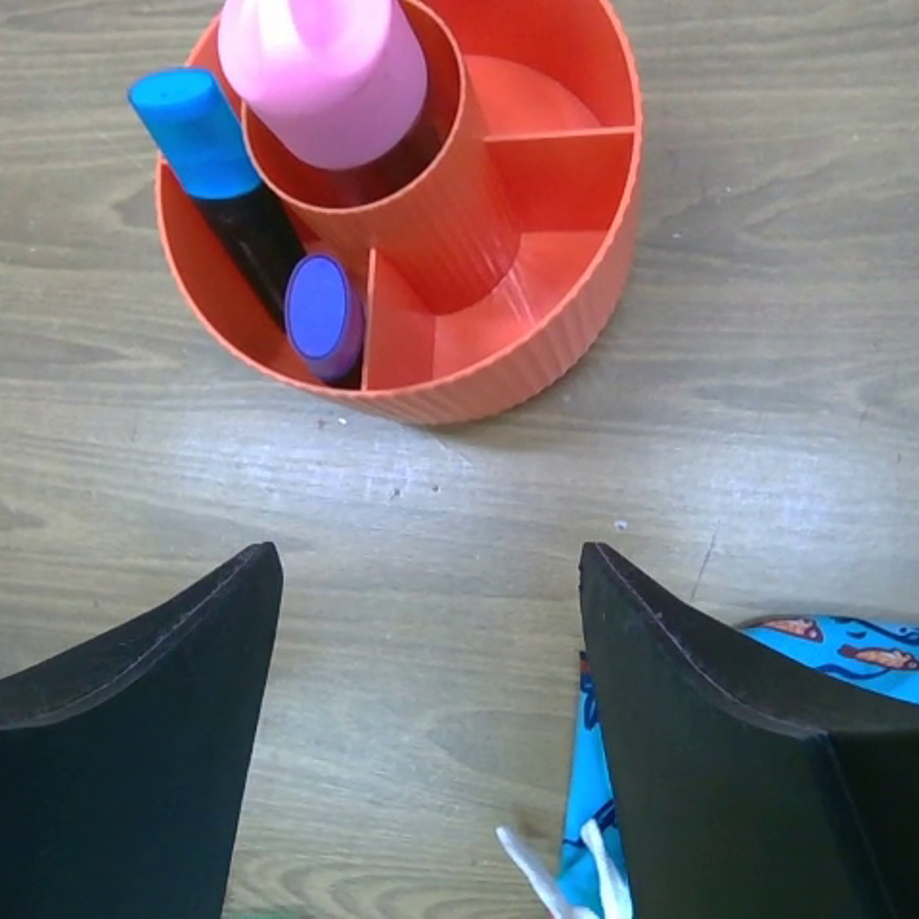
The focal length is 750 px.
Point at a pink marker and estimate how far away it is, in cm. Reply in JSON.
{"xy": [334, 75], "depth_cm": 16.0}
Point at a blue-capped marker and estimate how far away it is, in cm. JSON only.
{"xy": [180, 106], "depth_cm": 19.5}
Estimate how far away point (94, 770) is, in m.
0.073
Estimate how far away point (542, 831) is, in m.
0.283
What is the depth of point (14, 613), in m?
0.345
